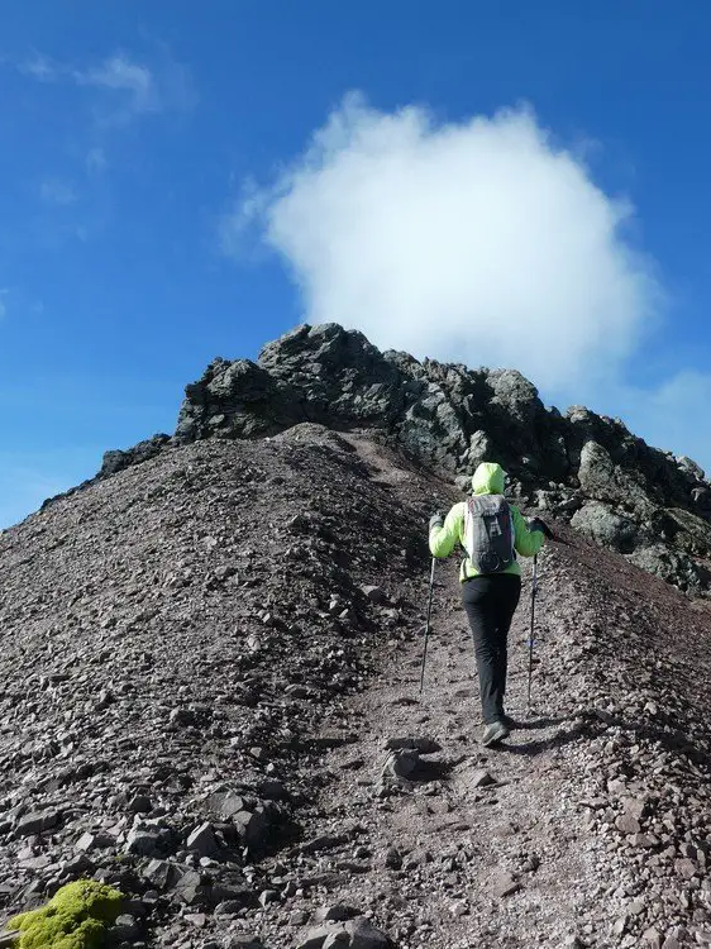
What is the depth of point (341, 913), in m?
6.969
